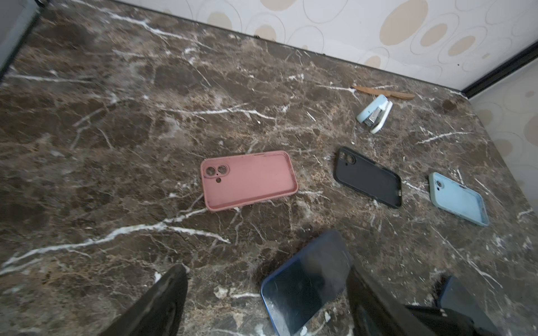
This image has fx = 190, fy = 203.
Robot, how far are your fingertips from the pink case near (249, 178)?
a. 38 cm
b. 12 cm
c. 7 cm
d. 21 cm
d.
